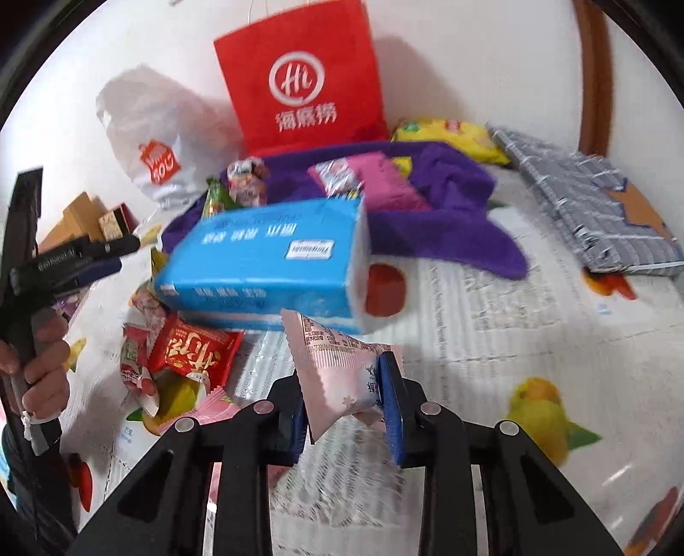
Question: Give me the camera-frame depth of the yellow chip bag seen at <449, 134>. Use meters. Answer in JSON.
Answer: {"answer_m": 0.328}

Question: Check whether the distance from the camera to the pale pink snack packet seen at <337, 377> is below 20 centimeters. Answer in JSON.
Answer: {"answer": true}

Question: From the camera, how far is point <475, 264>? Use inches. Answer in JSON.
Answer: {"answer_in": 7.5}

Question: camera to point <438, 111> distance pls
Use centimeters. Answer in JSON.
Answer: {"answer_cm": 38.2}

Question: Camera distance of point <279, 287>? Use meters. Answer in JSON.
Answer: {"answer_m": 0.140}

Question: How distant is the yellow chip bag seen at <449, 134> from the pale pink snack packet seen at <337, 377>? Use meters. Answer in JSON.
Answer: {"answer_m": 0.391}

